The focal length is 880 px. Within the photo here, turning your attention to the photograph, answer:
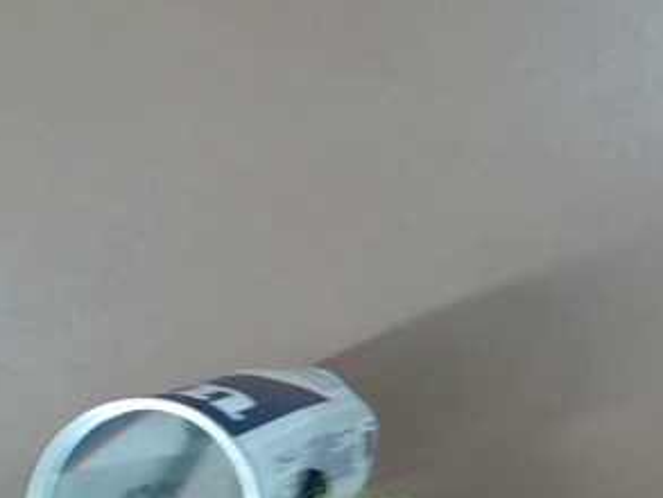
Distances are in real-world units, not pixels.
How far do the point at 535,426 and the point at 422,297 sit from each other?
3.55 inches

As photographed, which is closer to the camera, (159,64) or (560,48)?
(560,48)

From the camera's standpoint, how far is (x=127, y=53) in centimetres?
47.5

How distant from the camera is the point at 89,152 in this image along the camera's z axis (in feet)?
1.575

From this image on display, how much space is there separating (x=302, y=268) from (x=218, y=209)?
54mm

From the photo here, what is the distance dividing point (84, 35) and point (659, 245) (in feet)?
1.035

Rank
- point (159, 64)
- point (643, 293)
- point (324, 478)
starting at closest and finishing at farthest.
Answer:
1. point (324, 478)
2. point (643, 293)
3. point (159, 64)

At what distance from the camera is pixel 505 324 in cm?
44.8

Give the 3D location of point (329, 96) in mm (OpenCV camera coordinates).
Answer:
(0, -77, 458)

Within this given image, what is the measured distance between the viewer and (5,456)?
492 millimetres

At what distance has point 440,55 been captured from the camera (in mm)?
449

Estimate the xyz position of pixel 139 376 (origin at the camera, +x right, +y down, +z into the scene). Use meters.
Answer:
(-0.103, 0.069, 0.480)

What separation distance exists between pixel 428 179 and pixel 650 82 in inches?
4.78

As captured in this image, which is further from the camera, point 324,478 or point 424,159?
point 424,159

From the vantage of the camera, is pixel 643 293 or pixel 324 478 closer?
pixel 324 478

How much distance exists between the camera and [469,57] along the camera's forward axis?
1.465 ft

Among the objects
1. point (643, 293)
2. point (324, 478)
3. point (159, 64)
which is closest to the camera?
point (324, 478)

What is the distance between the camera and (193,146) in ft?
1.545

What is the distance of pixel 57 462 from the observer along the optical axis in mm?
261

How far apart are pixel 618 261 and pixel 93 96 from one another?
0.936ft

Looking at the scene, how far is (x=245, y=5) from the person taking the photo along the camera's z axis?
0.464 meters

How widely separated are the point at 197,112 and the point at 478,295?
173mm

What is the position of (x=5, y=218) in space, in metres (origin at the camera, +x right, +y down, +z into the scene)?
(-0.172, -0.015, 0.488)
